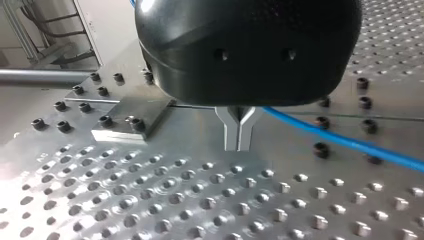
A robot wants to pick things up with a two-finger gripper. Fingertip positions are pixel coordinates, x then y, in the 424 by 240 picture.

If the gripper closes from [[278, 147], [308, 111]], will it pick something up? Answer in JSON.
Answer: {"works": true}

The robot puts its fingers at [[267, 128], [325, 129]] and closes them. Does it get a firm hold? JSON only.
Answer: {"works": false, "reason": "slips"}

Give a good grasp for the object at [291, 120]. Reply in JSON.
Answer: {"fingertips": [[285, 145], [304, 113]]}

